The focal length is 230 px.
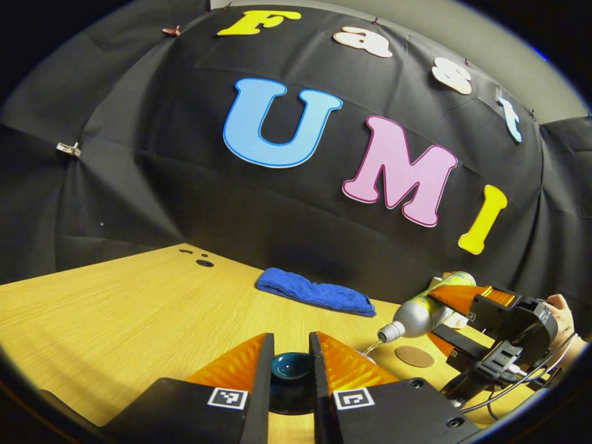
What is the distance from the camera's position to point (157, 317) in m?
0.257

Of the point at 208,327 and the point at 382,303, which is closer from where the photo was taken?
the point at 208,327

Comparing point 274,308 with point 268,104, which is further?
point 268,104

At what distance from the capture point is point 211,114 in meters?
0.616

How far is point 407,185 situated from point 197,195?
0.704m

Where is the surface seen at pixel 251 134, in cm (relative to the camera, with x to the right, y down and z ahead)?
(-13.9, -30.9, 63.9)

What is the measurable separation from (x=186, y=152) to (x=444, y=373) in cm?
94.4

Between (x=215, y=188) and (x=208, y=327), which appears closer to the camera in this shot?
(x=208, y=327)

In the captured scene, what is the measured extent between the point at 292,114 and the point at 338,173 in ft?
0.869

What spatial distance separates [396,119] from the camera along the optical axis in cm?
66.9

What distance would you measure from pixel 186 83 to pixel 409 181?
881 millimetres

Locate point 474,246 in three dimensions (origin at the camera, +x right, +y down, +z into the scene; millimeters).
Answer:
(724, 101, 683)

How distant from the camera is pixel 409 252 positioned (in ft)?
2.323

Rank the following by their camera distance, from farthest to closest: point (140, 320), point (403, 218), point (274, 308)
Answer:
point (403, 218) > point (274, 308) > point (140, 320)

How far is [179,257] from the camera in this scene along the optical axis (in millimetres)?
595

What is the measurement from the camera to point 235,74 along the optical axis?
59.9cm

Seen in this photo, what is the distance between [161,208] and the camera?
68.1cm

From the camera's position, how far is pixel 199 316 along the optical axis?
0.318 metres

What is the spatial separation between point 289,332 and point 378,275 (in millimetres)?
473

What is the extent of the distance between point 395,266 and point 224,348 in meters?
0.649

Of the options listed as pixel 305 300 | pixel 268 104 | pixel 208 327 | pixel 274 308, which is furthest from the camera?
pixel 268 104

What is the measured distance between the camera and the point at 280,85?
62.3 centimetres

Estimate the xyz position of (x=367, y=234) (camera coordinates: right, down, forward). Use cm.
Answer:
(23.5, 4.4, 70.6)
